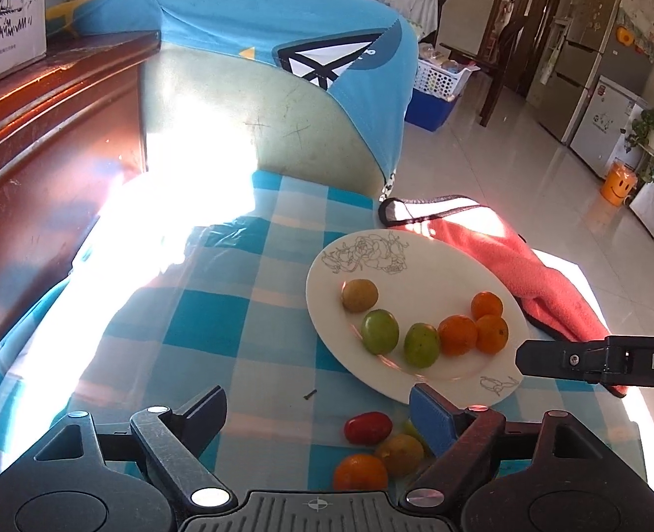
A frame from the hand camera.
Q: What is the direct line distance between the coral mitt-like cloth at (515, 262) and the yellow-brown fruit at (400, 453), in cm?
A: Approx. 25.3 centimeters
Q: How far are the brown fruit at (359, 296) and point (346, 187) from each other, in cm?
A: Approx. 21.0 centimeters
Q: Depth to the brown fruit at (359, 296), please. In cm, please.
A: Approx. 28.5 centimeters
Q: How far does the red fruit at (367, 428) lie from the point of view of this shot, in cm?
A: Approx. 21.1 centimeters
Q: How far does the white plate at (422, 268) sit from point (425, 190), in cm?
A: Approx. 97.3 centimeters
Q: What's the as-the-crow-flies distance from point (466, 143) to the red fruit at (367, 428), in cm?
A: Approx. 186.3 centimeters
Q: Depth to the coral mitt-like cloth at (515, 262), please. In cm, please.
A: Approx. 35.6 centimeters
